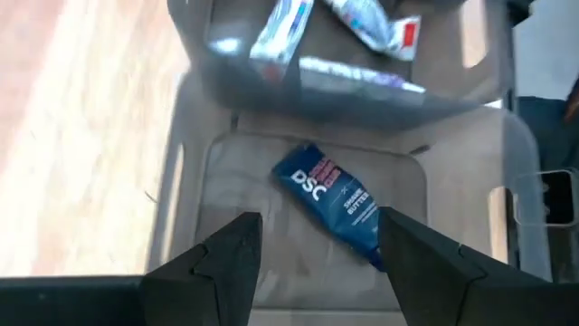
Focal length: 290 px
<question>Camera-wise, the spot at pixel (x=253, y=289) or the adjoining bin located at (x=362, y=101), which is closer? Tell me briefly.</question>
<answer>That's the spot at pixel (x=253, y=289).</answer>
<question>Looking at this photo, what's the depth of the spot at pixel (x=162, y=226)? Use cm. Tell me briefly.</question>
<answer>12.4 centimetres, roughly.</answer>
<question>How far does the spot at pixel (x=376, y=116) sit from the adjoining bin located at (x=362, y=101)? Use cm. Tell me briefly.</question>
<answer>Around 3.1 centimetres, point to point.</answer>
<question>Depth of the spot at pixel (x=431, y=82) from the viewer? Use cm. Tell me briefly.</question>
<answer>Its depth is about 24.3 centimetres.</answer>
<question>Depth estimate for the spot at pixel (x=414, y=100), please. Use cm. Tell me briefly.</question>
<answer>The depth is 16.2 centimetres.</answer>
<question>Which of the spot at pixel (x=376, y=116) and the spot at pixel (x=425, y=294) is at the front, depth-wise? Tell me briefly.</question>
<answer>The spot at pixel (x=425, y=294) sits closer.</answer>
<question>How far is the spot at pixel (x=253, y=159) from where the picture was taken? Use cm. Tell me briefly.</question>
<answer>20.8 centimetres.</answer>
